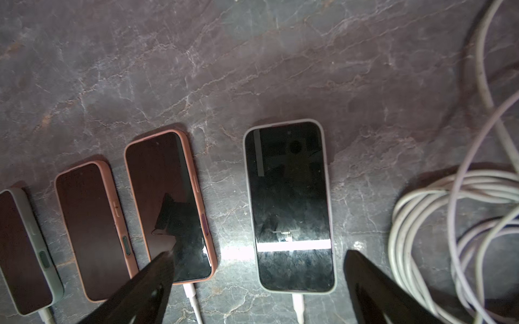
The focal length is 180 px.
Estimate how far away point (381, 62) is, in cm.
16.0
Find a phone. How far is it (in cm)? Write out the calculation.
Position in the image: (283, 147)
Edge pixels: (281, 122), (298, 292)
Span in the image = sqrt((298 - 281)^2 + (292 - 122)^2) = 171 px
Actual span: about 15.3 cm
Distance = focal length * actual span / span in the image = 180 * 15.3 / 171 = 16.1 cm
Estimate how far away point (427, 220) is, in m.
0.157
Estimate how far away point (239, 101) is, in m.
0.184
